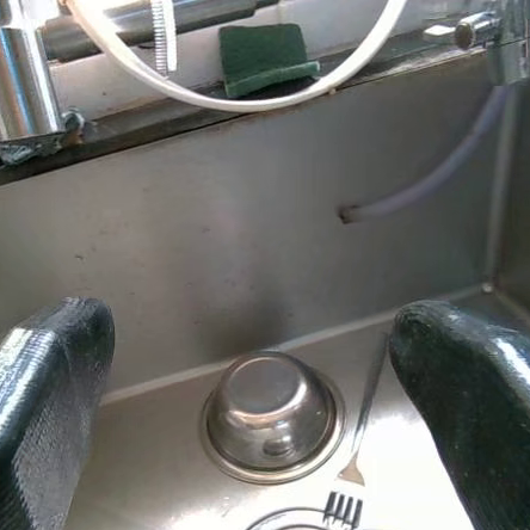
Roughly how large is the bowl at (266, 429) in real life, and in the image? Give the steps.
True size: about 10.0 cm
Endpoints: (238, 476), (306, 365)
Apparent size = sqrt((306 - 238)^2 + (476 - 365)^2) = 130 px
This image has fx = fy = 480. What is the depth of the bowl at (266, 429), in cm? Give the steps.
Distance = focal length * true size / apparent size = 480 * 10.0 / 130 = 36.9 cm
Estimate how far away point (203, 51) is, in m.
0.342
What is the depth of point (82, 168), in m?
0.330
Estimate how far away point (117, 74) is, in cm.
33.6
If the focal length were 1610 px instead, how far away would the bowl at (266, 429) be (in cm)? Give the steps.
Distance = focal length * true size / apparent size = 1610 * 10.0 / 130 = 123.8 cm
